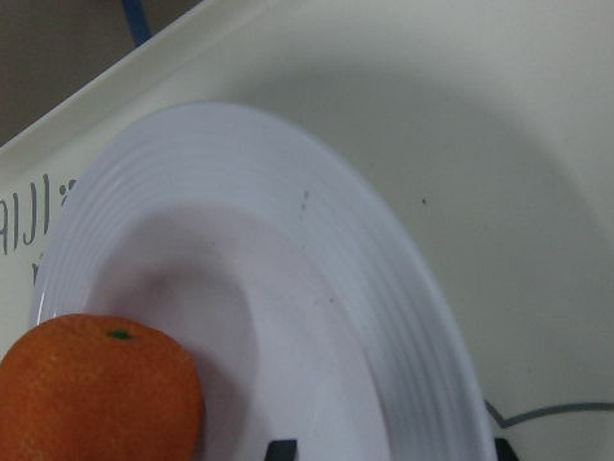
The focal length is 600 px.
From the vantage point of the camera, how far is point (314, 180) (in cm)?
19.2

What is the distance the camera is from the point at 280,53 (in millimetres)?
224

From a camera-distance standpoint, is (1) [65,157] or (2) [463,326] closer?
(2) [463,326]

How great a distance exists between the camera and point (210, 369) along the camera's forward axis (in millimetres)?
247

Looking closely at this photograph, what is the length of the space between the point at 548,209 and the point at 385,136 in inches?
2.29

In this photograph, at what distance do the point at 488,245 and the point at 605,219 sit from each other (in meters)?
0.033

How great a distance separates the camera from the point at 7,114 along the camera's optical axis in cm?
33.5

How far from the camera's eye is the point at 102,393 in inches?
8.82

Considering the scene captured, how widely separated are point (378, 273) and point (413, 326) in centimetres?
1.8

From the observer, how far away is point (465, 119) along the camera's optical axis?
18.2cm

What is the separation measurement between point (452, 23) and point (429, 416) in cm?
11.7

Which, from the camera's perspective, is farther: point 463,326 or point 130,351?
point 130,351

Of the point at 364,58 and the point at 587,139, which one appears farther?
the point at 364,58

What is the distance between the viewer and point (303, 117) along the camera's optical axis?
0.218 m

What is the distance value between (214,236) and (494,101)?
0.117 m

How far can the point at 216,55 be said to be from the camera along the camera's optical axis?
0.242 metres

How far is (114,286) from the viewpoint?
0.887 feet

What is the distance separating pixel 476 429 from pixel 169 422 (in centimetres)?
13.5

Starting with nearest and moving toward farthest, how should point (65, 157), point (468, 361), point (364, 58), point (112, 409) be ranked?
1. point (468, 361)
2. point (364, 58)
3. point (112, 409)
4. point (65, 157)

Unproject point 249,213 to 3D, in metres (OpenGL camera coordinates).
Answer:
(-0.020, 0.006, -0.217)

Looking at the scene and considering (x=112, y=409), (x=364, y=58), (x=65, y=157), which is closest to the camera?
(x=364, y=58)

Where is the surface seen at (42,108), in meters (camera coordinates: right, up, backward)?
(-0.133, 0.062, -0.315)

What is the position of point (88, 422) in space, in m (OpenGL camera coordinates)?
(-0.079, -0.070, -0.221)
